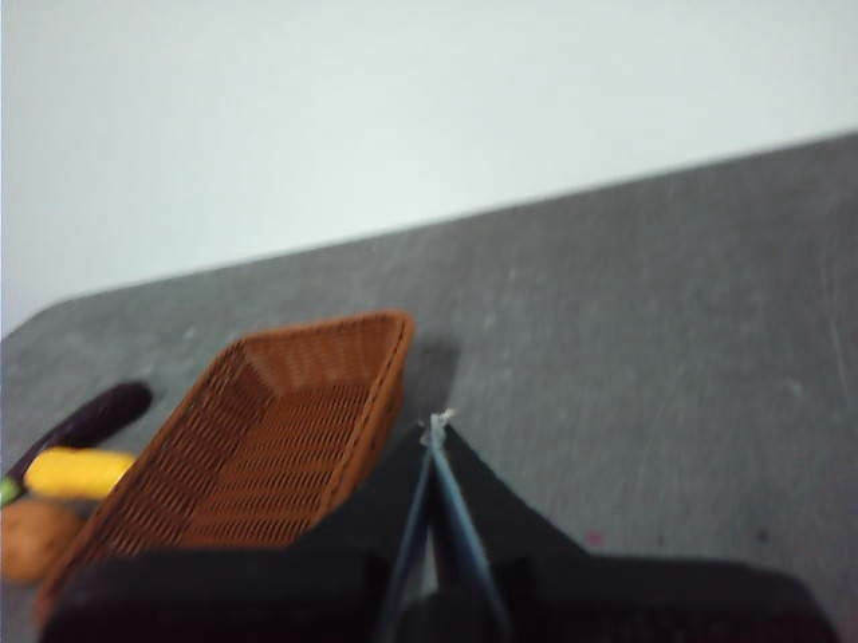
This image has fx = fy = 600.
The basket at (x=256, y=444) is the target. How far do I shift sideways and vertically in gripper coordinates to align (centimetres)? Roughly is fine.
left: 15, then down: 21

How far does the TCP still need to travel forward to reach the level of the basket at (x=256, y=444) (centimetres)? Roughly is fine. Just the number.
32

